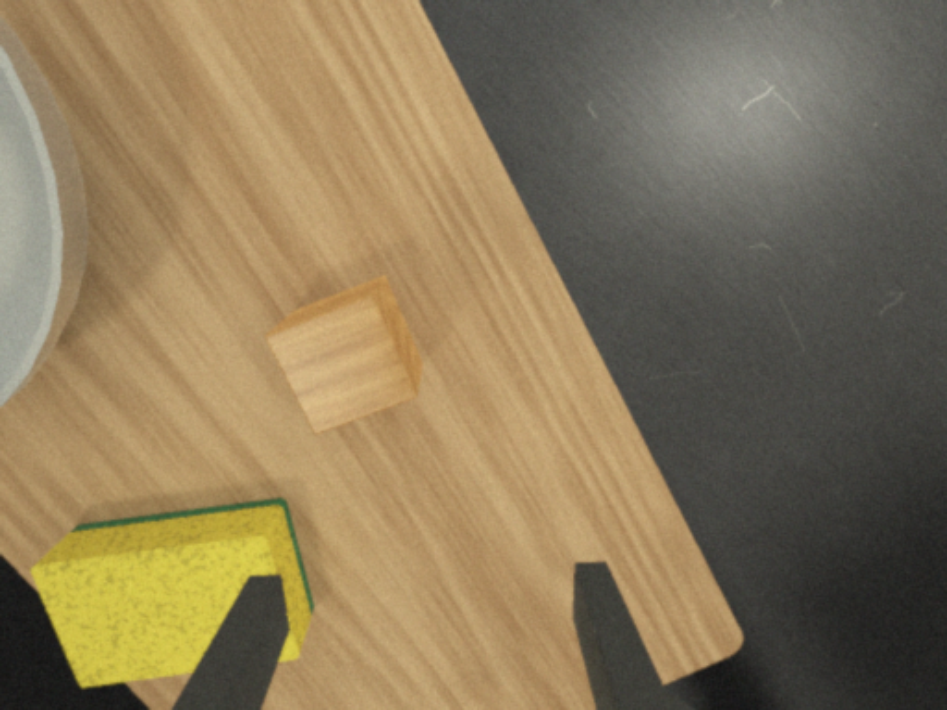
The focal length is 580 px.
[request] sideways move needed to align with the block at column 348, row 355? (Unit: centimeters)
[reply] left by 3.3
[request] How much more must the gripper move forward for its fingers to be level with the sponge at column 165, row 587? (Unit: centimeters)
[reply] 9.5
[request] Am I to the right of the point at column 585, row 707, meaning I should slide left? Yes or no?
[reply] No
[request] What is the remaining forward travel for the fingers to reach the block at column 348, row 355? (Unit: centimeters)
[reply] 8.7
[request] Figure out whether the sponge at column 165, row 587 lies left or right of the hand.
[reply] left
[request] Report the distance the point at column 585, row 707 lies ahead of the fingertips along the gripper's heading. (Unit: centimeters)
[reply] 12.8
